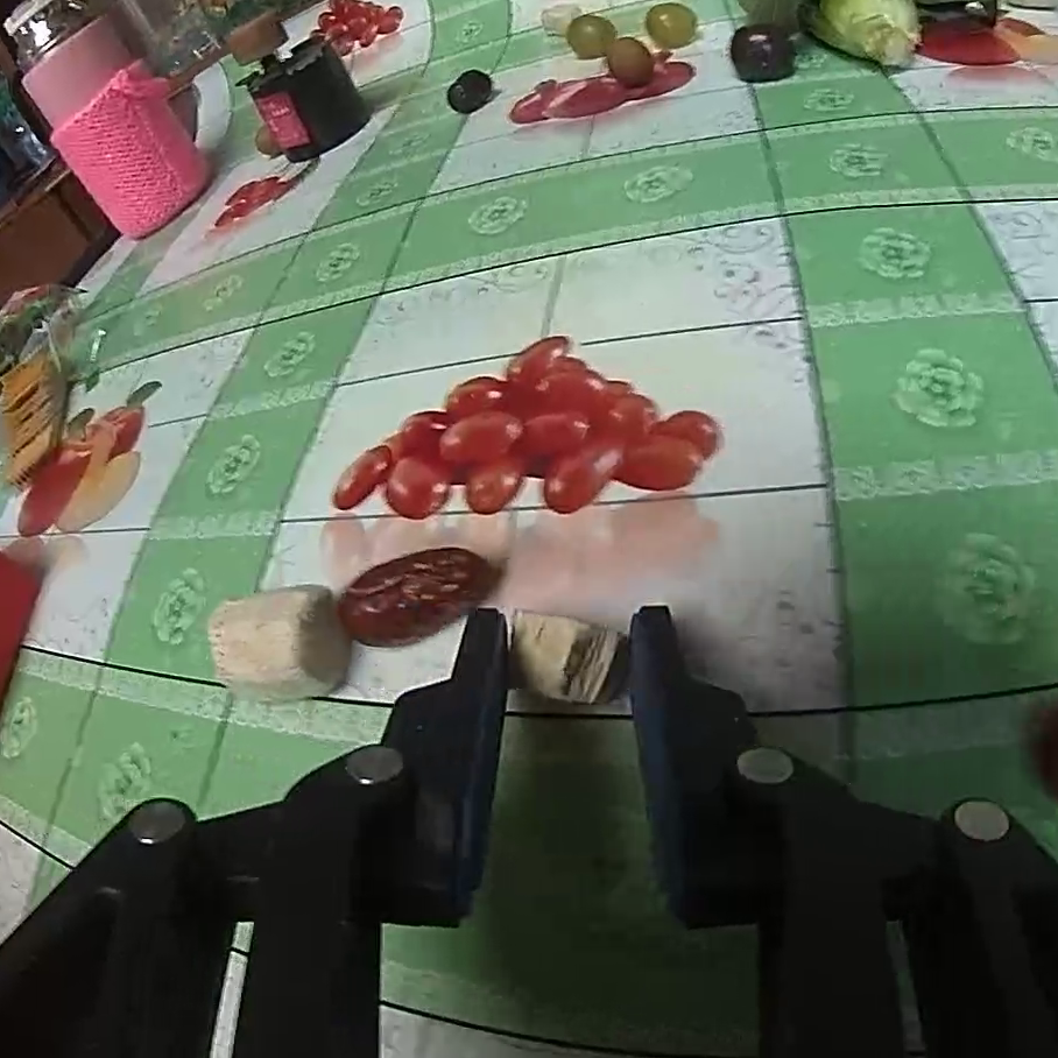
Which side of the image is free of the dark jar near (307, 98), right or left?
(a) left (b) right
b
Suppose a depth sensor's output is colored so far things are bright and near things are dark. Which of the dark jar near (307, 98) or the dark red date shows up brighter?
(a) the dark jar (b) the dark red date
a
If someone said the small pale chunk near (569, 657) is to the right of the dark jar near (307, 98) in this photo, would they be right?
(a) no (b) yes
b
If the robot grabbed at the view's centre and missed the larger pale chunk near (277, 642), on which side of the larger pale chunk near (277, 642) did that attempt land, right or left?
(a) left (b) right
b
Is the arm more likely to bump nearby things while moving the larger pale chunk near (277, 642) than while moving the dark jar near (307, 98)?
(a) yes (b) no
b
